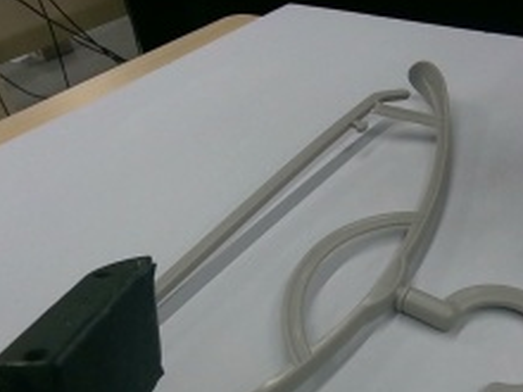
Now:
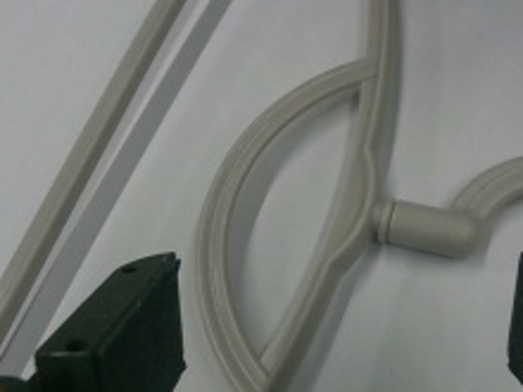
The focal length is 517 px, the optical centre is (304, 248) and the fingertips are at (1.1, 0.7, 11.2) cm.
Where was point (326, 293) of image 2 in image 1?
[357, 325]
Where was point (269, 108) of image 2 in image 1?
[351, 223]
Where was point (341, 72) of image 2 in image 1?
[401, 215]
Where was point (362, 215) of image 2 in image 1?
[391, 288]
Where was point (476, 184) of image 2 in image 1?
[464, 291]
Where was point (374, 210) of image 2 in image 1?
[398, 288]
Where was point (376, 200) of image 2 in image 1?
[401, 284]
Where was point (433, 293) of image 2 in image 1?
[423, 347]
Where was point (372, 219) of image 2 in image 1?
[395, 293]
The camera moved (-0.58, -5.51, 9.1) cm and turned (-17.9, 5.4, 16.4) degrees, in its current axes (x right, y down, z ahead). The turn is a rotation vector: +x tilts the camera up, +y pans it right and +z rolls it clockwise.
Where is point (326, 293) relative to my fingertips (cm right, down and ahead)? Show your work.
In image 1: (357, 325)
Lens distortion: small
With the camera's turn undone = (357, 325) rotated by (17.9, -5.4, -16.4) degrees = (305, 153)
Shift in y = 153 - 293 = -140 px
Pixels from centre = 153 - 248 = -95 px
Depth = (focal length * move down - pixels from centre * move ahead) / shift = (517 * (-5.51) - (-95) * 9.1) / (-140) = (-2848.67 - (-864.5)) / (-140) = -1984.17 / (-140) = 14.2 cm
Right of the camera = (x - centre x) * depth / focal length = (326 - 304) * 14.2 / 517 = 0.6 cm
Down from the camera = (y - centre y) * depth / focal length = (293 - 248) * 14.2 / 517 = 1.2 cm
Offset = (right, down, depth) - fingertips = (0.6, 1.2, 14.2) - (1.1, 0.7, 11.2) = (-0.5, 0.5, 3.0) cm
If I closed now, would that point be between the fingertips? no
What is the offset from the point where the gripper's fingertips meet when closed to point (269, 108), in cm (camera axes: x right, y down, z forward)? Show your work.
In image 1: (351, 223)
Lens distortion: small
With the camera's turn undone = (351, 223) rotated by (17.9, -5.4, -16.4) degrees = (270, 49)
Shift in y = 49 - 108 = -59 px
Pixels from centre = 49 - 248 = -199 px
Depth = (focal length * move down - pixels from centre * move ahead) / shift = (517 * (-5.51) - (-199) * 9.1) / (-59) = (-2848.67 - (-1810.9)) / (-59) = -1037.77 / (-59) = 17.6 cm
Right of the camera = (x - centre x) * depth / focal length = (269 - 304) * 17.6 / 517 = -1.2 cm
Down from the camera = (y - centre y) * depth / focal length = (108 - 248) * 17.6 / 517 = -4.8 cm
Offset = (right, down, depth) - fingertips = (-1.2, -4.8, 17.6) - (1.1, 0.7, 11.2) = (-2.3, -5.5, 6.4) cm
If I closed now, would that point be between the fingertips? no
